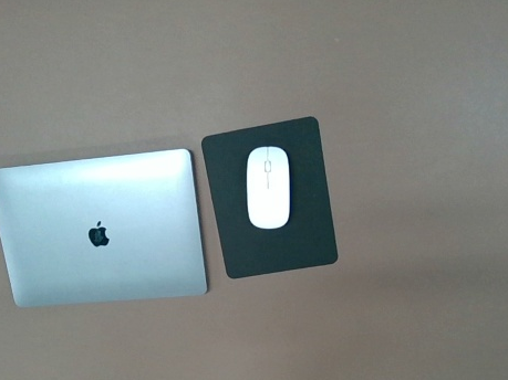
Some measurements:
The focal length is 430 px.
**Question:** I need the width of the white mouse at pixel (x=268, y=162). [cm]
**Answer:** 5.7cm

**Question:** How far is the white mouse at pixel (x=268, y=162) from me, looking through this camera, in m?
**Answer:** 0.581m

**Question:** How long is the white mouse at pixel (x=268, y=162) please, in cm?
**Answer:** 11.3cm

